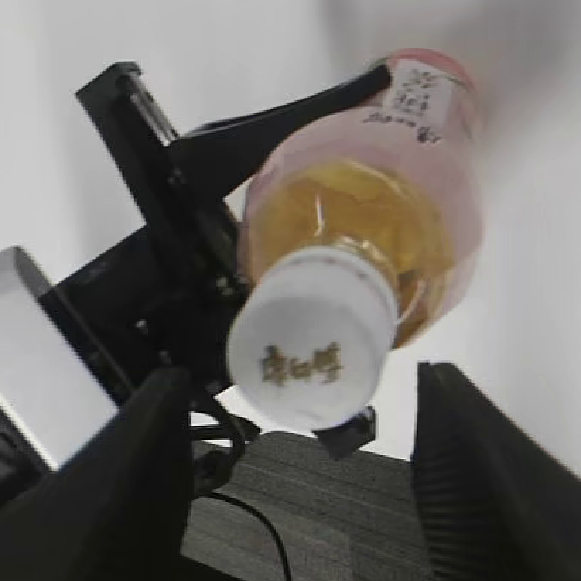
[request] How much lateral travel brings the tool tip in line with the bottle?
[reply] right: 0.5 inches
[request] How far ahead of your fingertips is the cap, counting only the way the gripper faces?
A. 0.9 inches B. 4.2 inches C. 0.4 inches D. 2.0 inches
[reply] C.
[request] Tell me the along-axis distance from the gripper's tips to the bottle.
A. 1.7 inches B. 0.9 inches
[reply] A.
